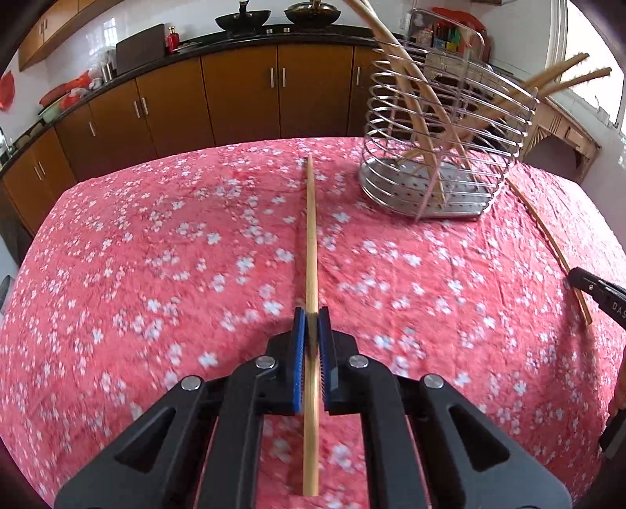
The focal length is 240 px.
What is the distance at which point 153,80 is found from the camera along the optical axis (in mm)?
768

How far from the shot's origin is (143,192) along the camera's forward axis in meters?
0.202

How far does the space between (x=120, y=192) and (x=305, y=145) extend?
8.76 inches

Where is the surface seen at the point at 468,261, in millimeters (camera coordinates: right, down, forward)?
(119, 5, 157)

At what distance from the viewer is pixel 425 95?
0.123 meters

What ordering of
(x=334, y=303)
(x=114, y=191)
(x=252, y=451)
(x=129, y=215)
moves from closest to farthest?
1. (x=252, y=451)
2. (x=334, y=303)
3. (x=129, y=215)
4. (x=114, y=191)

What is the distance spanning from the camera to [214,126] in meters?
1.090

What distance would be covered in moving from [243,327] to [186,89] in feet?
4.234

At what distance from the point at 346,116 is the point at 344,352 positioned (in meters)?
1.360

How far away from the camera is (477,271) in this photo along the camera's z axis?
0.151m

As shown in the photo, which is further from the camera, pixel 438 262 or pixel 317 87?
pixel 317 87

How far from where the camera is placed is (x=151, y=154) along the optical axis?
1101 mm

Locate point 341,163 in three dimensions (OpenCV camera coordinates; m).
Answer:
(0.029, -0.090, 0.226)

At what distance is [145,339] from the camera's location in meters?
0.113

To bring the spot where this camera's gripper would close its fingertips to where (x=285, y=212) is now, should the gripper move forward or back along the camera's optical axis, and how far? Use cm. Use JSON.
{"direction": "forward", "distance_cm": 5.1}

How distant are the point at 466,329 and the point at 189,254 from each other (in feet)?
0.626

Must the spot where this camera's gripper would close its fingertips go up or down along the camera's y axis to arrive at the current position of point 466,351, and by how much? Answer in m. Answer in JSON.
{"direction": "down", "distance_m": 0.023}

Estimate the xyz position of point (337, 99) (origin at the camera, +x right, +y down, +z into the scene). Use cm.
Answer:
(13.3, -81.6, 108.2)

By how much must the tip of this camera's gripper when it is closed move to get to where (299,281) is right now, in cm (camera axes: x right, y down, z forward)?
(-0.8, -1.9, 1.4)

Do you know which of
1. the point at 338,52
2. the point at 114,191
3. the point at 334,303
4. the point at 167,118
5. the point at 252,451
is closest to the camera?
the point at 252,451

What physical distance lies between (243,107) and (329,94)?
1.468 ft

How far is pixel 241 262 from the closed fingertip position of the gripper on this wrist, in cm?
5.8

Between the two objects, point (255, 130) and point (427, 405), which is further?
point (255, 130)

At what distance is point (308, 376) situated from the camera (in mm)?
106

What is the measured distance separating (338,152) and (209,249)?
0.167m

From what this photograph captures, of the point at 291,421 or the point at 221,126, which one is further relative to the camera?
the point at 221,126

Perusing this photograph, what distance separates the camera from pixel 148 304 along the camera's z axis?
0.421 feet
